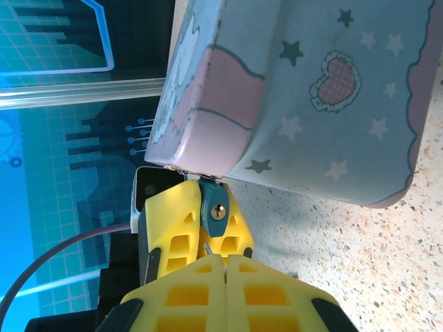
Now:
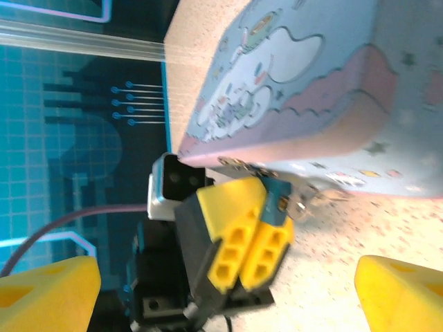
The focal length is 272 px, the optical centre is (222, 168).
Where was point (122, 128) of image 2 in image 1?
[139, 163]
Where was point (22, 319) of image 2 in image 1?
on the gripper
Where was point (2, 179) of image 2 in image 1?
[39, 227]
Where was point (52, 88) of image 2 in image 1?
[74, 137]
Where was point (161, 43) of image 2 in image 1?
[165, 77]
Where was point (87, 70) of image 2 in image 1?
[102, 115]
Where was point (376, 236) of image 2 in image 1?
[358, 236]
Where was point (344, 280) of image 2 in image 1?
[341, 289]
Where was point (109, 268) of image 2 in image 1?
hidden
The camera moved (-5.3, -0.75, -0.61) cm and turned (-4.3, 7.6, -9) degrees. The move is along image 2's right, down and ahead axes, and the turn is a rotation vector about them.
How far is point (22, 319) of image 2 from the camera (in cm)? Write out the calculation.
In image 1: it moves with the camera, so can't triangulate
Estimated depth ≈ 6.1 cm
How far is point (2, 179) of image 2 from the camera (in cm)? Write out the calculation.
In image 1: (39, 227)
Lens distortion: small
With the camera's turn undone = (39, 227) rotated by (4.3, -7.6, 9) degrees = (-23, 176)
Parallax in x = -23 − 2 = -25 px
Pixels from centre = -23 − 222 = -245 px
Depth = (focal length × move right − pixels from centre × move ahead) / parallax = (272 × (-5.3) − (-245) × (-0.61)) / (-25) = (-1441.6 − 149.45) / (-25) = -1591.05 / (-25) = 63.6 cm
